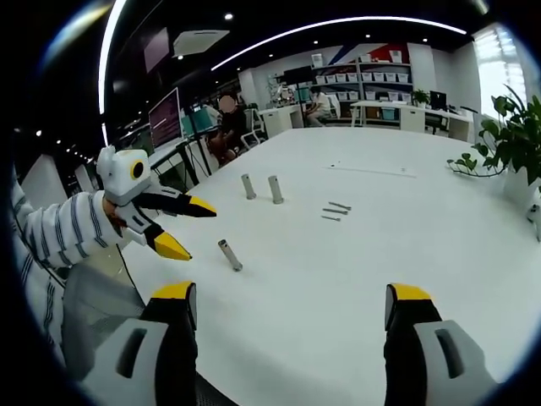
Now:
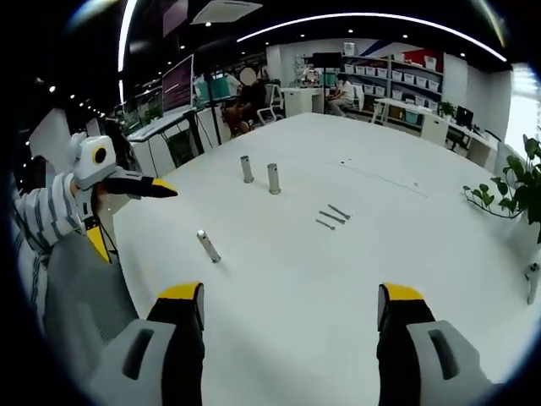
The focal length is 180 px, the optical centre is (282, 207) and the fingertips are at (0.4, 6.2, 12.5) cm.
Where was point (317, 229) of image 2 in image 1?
[323, 224]
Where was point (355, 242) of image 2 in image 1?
[360, 227]
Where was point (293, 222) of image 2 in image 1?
[301, 222]
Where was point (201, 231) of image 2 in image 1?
[222, 240]
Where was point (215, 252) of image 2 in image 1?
[237, 260]
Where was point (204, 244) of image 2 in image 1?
[225, 252]
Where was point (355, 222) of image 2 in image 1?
[356, 212]
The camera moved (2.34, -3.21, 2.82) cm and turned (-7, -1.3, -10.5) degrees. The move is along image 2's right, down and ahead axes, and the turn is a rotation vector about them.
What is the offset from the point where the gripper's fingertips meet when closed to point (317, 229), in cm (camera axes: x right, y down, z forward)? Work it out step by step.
Match in image 1: (323, 224)
Lens distortion: small
With the camera's turn undone = (323, 224) rotated by (7, 1.3, 10.5) degrees = (325, 210)
Disparity in y = 210 - 229 = -19 px
Pixels from centre = 210 - 207 = 3 px
Depth = (focal length * move down - pixels from centre * move ahead) / disparity = (180 * (-3.21) - 3 * 2.82) / (-19) = (-577.8 - 8.46) / (-19) = -586.26 / (-19) = 30.9 cm
Right of the camera ≈ 6.2 cm
Down from the camera ≈ 4.0 cm
From the fingertips = (right, down, depth) - fingertips = (6.2, 4.0, 30.9) - (0.4, 6.2, 12.5) = (5.8, -2.2, 18.4) cm
Would the fingertips close on that exact spot? no
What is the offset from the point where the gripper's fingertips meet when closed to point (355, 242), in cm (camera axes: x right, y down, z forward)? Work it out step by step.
Match in image 1: (360, 227)
Lens distortion: small
With the camera's turn undone = (360, 227) rotated by (7, 1.3, 10.5) degrees = (361, 219)
Disparity in y = 219 - 242 = -23 px
Pixels from centre = 219 - 207 = 12 px
Depth = (focal length * move down - pixels from centre * move ahead) / disparity = (180 * (-3.21) - 12 * 2.82) / (-23) = (-577.8 - 33.84) / (-23) = -611.64 / (-23) = 26.6 cm
Right of the camera ≈ 11.7 cm
Down from the camera ≈ 5.6 cm
From the fingertips = (right, down, depth) - fingertips = (11.7, 5.6, 26.6) - (0.4, 6.2, 12.5) = (11.3, -0.6, 14.1) cm
Would the fingertips close on that exact spot? no
